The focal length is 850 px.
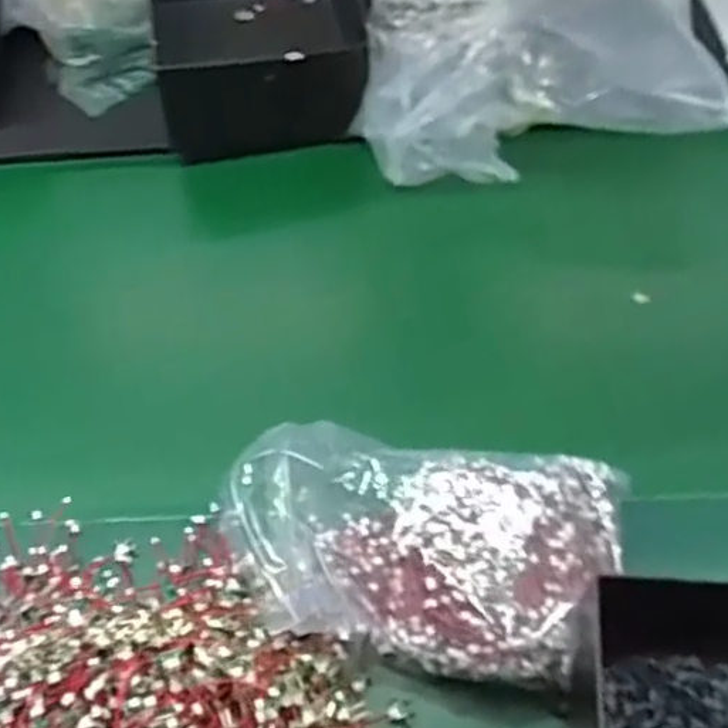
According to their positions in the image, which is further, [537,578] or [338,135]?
[338,135]

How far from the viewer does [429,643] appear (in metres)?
0.446

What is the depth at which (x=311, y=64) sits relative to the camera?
0.709 meters

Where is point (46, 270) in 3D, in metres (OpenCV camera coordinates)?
(-0.359, -0.105, 0.953)

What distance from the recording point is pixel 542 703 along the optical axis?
45.6 cm

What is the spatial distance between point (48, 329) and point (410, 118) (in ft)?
1.668

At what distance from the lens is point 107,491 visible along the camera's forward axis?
1023mm

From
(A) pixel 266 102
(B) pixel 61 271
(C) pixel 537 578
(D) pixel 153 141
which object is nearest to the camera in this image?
(C) pixel 537 578

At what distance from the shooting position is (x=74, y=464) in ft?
3.339

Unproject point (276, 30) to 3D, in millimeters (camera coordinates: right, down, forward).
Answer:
(-97, -361, 948)

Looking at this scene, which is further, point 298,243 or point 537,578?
point 298,243

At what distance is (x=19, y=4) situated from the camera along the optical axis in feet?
2.769

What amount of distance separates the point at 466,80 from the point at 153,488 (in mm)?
604

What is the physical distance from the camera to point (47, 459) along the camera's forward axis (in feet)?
3.322

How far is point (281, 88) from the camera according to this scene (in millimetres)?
704

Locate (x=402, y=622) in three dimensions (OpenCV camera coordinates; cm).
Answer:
(2.1, 14.1, 45.8)

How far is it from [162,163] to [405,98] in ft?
0.948

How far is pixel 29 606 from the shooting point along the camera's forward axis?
464 mm

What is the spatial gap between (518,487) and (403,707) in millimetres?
137

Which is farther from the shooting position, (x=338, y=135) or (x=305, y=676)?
(x=338, y=135)

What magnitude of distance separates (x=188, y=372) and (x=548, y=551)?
2.027 feet

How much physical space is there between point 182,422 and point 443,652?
623 mm

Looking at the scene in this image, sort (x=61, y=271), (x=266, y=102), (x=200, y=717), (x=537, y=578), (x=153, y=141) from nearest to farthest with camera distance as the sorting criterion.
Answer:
(x=200, y=717)
(x=537, y=578)
(x=266, y=102)
(x=153, y=141)
(x=61, y=271)
